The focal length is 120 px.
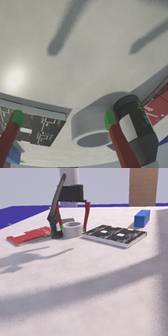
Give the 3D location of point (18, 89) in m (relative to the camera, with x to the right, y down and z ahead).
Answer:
(-0.100, 0.009, 0.158)

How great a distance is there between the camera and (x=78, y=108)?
0.202m

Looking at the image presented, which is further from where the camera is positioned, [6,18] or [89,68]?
[89,68]

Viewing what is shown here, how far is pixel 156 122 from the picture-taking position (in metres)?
0.282

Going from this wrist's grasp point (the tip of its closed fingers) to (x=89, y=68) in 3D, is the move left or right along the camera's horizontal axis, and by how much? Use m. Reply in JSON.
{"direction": "right", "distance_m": 0.028}

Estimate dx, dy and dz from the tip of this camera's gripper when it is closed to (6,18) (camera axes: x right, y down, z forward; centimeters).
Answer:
(-6.1, -10.4, -2.2)

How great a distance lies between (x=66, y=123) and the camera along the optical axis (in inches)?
9.10

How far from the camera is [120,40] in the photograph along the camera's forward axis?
0.129 metres

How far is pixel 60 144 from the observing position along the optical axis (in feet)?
1.023

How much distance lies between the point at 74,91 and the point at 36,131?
124mm

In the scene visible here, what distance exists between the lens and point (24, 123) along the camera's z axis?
19.0 cm

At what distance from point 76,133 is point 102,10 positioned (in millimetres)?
180

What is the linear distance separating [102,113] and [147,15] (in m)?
0.163

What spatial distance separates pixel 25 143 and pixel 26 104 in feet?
0.711

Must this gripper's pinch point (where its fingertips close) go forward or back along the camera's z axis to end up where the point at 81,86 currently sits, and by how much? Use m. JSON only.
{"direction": "forward", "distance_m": 0.056}

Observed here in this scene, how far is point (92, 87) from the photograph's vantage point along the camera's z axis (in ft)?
0.566

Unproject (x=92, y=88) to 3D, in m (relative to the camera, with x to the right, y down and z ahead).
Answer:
(0.012, 0.006, 0.174)

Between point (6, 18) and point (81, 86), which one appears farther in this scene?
point (81, 86)

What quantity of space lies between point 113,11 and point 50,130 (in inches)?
8.84

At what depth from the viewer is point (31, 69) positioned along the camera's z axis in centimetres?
13.9

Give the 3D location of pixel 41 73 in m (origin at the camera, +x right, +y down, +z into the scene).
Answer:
(-0.056, -0.014, 0.145)

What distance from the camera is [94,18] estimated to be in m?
0.109
